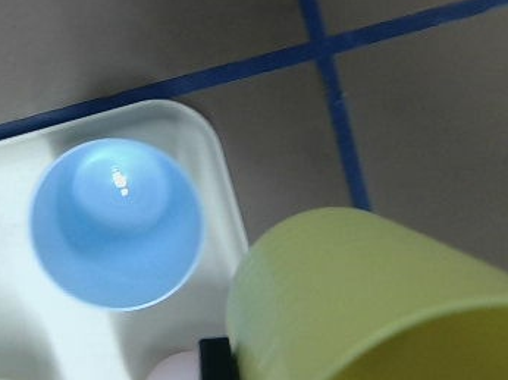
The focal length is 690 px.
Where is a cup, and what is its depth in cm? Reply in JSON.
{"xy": [116, 217], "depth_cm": 35.5}
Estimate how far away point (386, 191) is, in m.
0.393
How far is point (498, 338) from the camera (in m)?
0.167
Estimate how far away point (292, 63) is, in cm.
37.8
